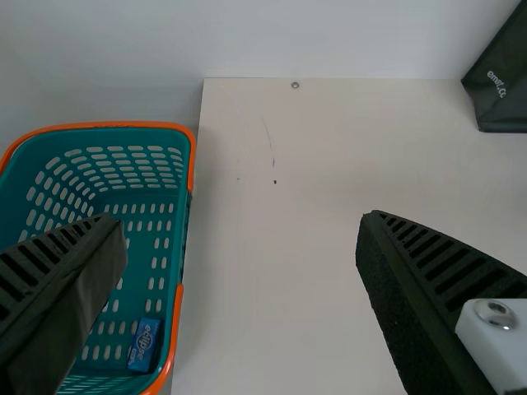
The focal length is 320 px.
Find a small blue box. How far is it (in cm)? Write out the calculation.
Pixel: (144, 344)
Edges: (132, 342), (155, 347)
Size in pixels = √((155 - 132)² + (347 - 342)²) = 24 px
Actual size ≈ 3.9 cm
Distance = focal length · actual size / size in pixels = 320 · 3.9 / 24 = 52.0 cm
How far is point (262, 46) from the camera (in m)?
0.547
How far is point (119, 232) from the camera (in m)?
0.108
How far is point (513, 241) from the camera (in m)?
0.456
